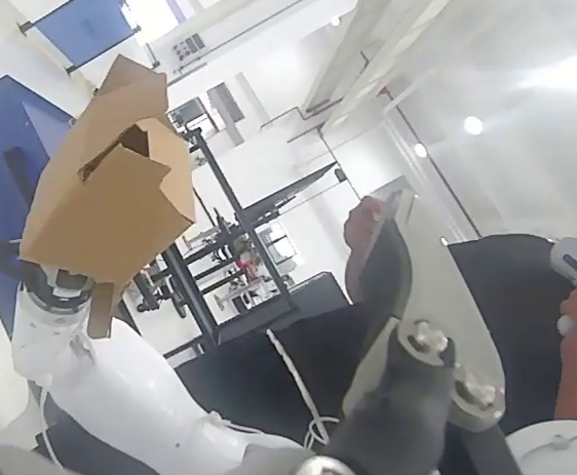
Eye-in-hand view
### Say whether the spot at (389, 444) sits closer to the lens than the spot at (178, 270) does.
Yes.

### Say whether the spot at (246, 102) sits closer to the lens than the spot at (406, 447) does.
No.

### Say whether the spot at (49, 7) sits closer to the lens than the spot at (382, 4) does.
Yes.

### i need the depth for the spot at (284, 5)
Around 5.49 meters.

